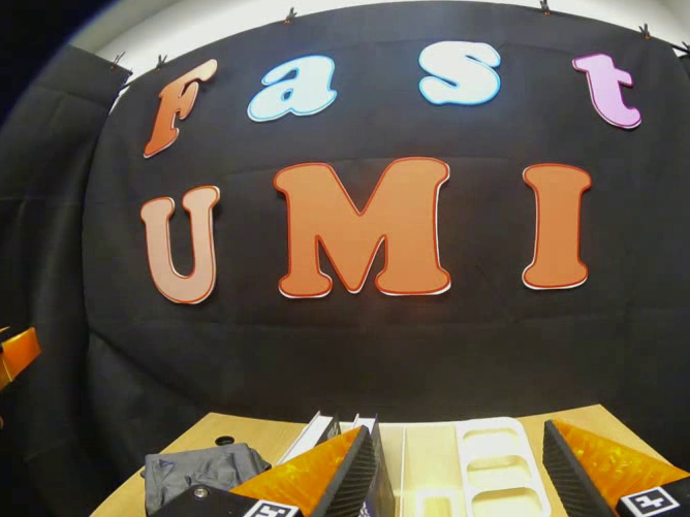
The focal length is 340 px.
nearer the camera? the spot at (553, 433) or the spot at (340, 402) the spot at (553, 433)
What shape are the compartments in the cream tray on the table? Rectangular with rounded corners
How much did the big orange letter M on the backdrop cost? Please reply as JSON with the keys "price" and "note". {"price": null, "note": "The photo doesn't show what the letter cost, so I can't tell."}
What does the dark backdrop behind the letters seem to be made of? It seems to be made of black fabric, with visible creases and folds.
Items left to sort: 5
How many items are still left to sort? There are 5 items left to sort.
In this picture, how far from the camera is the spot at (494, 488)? 26.9 cm
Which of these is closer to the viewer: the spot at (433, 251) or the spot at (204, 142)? the spot at (433, 251)
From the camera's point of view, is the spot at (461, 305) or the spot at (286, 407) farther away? the spot at (286, 407)
